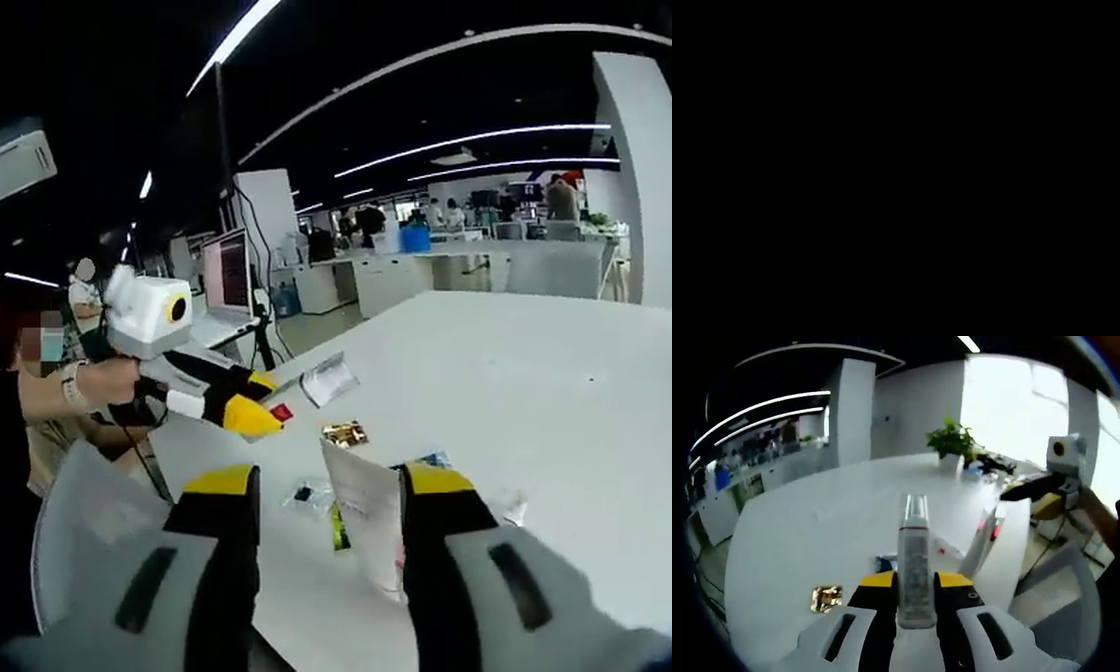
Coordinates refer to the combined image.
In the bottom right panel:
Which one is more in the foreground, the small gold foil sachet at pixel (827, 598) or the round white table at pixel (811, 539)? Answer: The small gold foil sachet.
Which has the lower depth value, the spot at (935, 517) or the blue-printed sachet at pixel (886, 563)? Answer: The blue-printed sachet at pixel (886, 563).
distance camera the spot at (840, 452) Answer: 230.4 cm.
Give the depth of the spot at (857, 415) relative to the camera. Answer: 215.4 cm.
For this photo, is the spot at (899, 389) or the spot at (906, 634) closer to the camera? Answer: The spot at (906, 634).
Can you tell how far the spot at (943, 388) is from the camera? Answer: 182.6 cm.
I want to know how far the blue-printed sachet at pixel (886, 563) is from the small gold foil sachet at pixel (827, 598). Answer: 15.0 cm.
